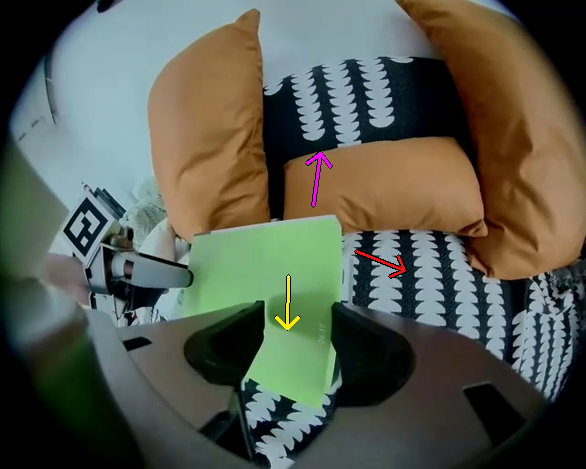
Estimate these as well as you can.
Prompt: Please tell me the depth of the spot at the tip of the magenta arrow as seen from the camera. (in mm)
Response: 230 millimetres

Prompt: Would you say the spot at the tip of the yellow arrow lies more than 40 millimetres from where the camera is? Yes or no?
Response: yes

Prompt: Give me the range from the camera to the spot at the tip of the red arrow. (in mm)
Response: 171 millimetres

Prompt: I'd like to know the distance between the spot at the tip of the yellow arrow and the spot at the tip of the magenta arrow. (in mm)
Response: 266 millimetres

